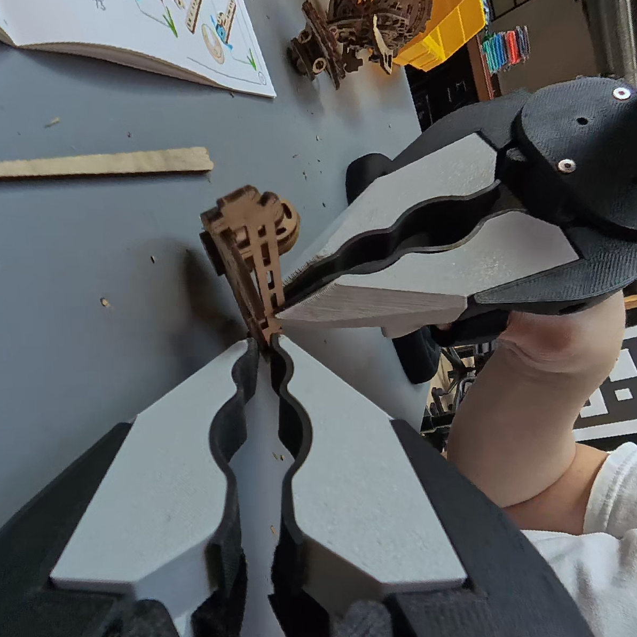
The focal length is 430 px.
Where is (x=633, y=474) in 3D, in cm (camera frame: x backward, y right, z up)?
(-31.9, 21.9, -11.4)

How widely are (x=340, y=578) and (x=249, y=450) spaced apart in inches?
3.72

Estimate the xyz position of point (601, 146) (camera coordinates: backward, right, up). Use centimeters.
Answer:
(-17.7, 9.8, 5.8)

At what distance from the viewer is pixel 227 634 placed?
11.8 cm

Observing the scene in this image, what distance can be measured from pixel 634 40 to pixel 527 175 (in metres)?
7.367

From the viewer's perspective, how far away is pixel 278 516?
6.17 inches

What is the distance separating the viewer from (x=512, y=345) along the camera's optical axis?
23.6 centimetres

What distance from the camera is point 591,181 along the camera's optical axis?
169mm

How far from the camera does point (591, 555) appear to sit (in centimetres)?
27.4

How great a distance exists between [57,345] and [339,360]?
165mm

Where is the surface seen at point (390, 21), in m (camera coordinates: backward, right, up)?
(-0.328, 0.044, 0.193)

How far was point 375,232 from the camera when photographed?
16.3 centimetres

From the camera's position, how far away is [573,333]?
202 millimetres

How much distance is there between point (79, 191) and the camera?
0.381ft

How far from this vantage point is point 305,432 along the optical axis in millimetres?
91

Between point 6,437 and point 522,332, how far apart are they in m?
0.195
